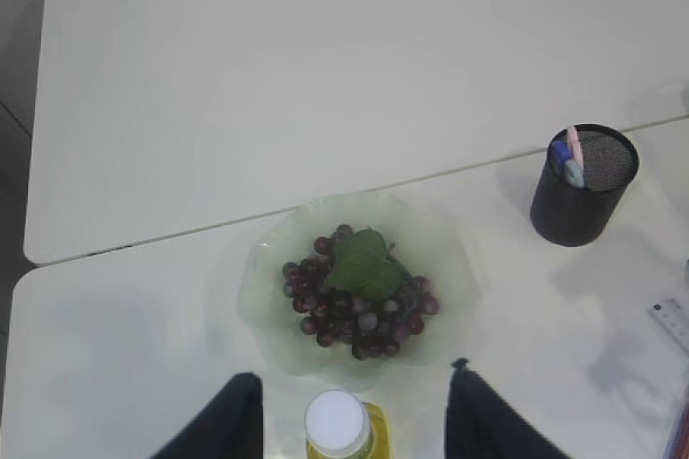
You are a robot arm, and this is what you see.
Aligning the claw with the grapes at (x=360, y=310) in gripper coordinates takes 13 mm to the right and 172 mm down.
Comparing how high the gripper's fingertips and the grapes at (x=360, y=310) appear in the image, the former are lower.
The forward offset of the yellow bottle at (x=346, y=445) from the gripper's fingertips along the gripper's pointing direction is 190 mm.
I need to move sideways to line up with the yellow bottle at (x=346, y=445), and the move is 1 mm to the left.
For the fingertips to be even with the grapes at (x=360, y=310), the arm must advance 406 mm.
